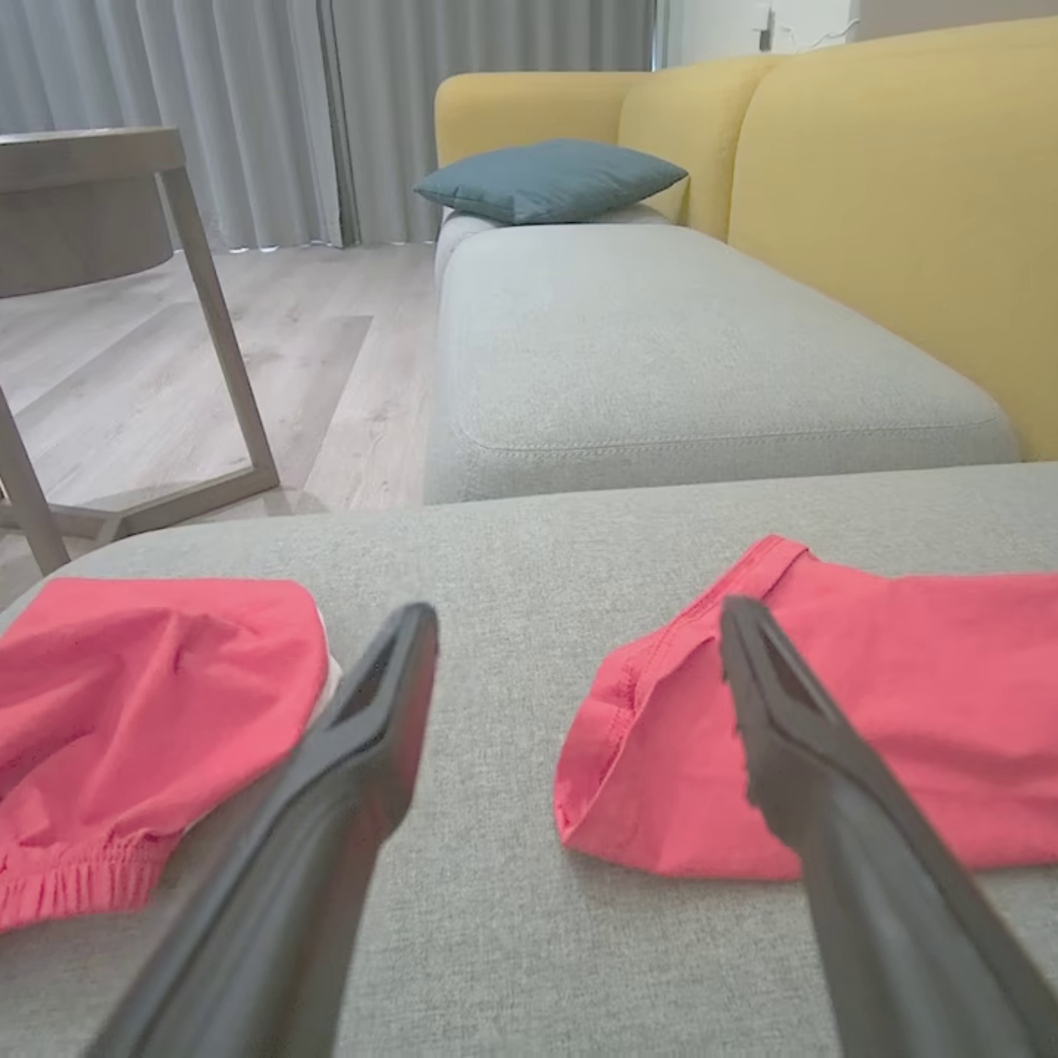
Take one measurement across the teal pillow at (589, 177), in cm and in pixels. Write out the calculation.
Actual size ≈ 63.0 cm
Edges: (421, 196), (680, 168)
Apparent size = √((680 - 421)² + (196 - 168)²) = 261 px
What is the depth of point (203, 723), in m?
0.258
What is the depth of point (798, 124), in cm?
118.8
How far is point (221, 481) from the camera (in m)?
1.202
